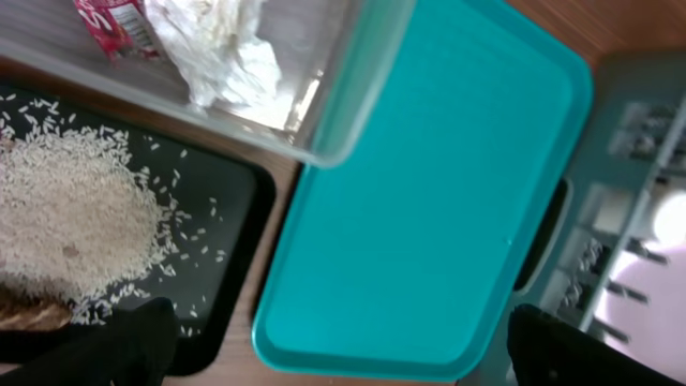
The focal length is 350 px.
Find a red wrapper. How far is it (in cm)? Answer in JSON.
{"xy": [124, 36], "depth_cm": 21.0}
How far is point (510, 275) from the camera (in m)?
0.432
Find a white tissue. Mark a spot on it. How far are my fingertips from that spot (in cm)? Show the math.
Where the fingertips would meet: pixel (340, 316), depth ≈ 9.5 cm
White tissue: pixel (206, 28), depth ≈ 21.6 cm
Forward = object depth - fingertip depth = 21.6 - 9.5 = 12.1 cm
Right of the fingertips ≈ -8.5 cm
Down from the fingertips ≈ -13.7 cm
Straight-line distance = sqrt(forward^2 + right^2 + down^2) = sqrt(12.1^2 + (-8.5)^2 + (-13.7)^2) = 20.2 cm
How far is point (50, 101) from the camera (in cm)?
24.0
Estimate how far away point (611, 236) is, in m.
0.361
